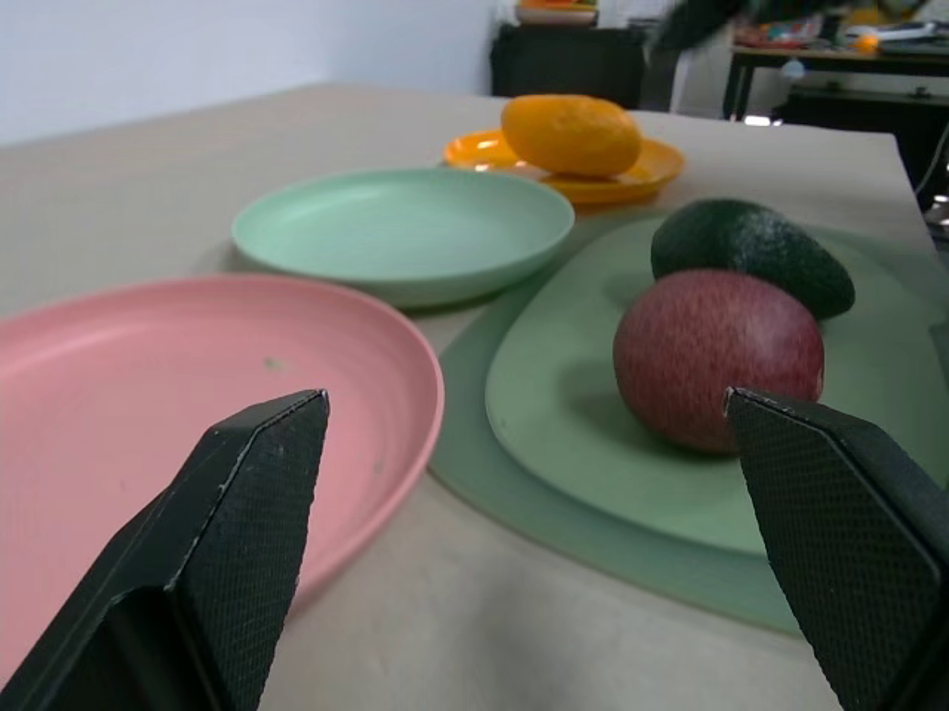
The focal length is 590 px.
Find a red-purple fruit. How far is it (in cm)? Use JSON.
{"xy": [706, 332], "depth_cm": 17.3}
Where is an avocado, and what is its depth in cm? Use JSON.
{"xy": [736, 236], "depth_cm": 24.4}
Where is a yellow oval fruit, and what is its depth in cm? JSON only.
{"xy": [558, 132], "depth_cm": 42.8}
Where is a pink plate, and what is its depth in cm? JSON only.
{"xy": [116, 378], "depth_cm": 22.8}
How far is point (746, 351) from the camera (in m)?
0.169
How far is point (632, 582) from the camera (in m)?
0.157
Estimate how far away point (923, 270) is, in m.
0.322
